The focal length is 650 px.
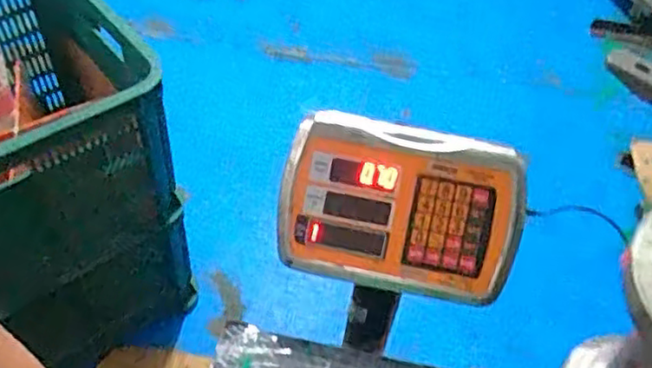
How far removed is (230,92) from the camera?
187.7cm

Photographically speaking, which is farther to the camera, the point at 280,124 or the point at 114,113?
the point at 280,124

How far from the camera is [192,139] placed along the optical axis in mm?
1934

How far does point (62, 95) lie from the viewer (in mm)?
1136

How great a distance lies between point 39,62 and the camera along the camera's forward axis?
1.097 meters

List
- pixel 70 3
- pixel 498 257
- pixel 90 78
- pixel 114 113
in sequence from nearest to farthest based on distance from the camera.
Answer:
pixel 498 257, pixel 114 113, pixel 70 3, pixel 90 78

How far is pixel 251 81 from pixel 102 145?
1013 mm

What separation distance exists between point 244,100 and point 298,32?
10.72 inches

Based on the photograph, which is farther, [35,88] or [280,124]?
[280,124]

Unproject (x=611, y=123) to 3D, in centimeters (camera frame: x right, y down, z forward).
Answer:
(78.7, -16.6, 179.4)

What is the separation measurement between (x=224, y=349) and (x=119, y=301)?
1.559 feet

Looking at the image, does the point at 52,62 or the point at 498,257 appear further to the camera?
the point at 52,62

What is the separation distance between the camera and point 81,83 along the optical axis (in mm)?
1103

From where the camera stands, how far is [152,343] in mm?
1213

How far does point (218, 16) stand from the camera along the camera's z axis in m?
1.845

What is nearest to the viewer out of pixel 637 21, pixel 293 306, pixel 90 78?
pixel 90 78

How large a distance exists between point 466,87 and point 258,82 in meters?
0.618

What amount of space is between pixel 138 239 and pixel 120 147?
0.668 ft

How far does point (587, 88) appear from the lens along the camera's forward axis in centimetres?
185.9

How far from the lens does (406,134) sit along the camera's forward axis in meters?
0.666

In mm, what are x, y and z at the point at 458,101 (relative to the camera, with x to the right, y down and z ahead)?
(390, -244, 1921)

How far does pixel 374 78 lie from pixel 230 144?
0.465 meters

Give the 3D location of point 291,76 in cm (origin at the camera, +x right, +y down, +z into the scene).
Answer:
(-9.6, -30.2, 183.6)
